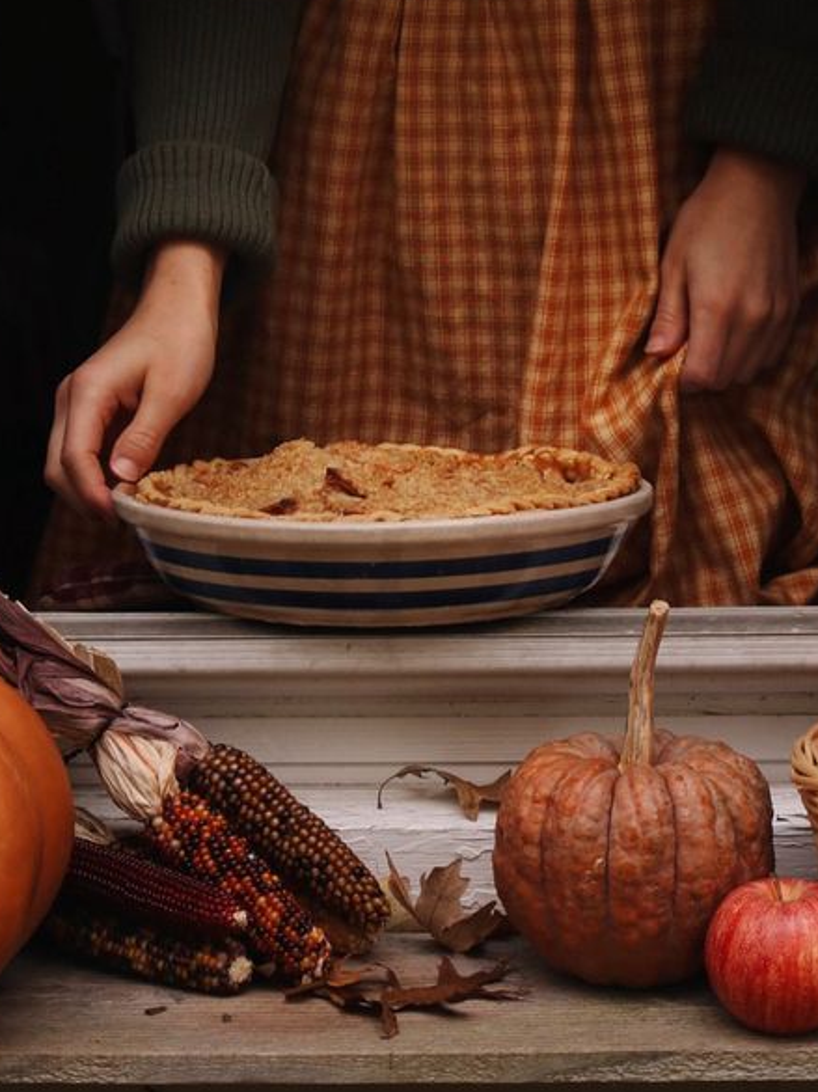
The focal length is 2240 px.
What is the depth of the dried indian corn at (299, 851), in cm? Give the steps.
Edge pixels: (203, 752), (382, 929)
Actual span ≈ 17.8 cm
Apparent span = √((382 - 203)² + (929 - 752)²) = 252 px
Depth = focal length · actual span / apparent span = 2240 · 17.8 / 252 = 158.2 cm
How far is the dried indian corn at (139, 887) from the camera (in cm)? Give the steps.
Edge pixels: (67, 869), (245, 917)
Actual span ≈ 12.9 cm
Apparent span = √((245 - 67)² + (917 - 869)²) = 184 px
Depth = focal length · actual span / apparent span = 2240 · 12.9 / 184 = 157.0 cm
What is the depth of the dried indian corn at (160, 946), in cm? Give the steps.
Edge pixels: (42, 926), (253, 978)
Actual span ≈ 15.0 cm
Apparent span = √((253 - 42)² + (978 - 926)²) = 217 px
Depth = focal length · actual span / apparent span = 2240 · 15.0 / 217 = 154.8 cm
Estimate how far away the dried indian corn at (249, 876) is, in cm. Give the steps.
Edge pixels: (162, 803), (321, 978)
Actual span ≈ 16.5 cm
Apparent span = √((321 - 162)² + (978 - 803)²) = 236 px
Depth = focal length · actual span / apparent span = 2240 · 16.5 / 236 = 156.6 cm
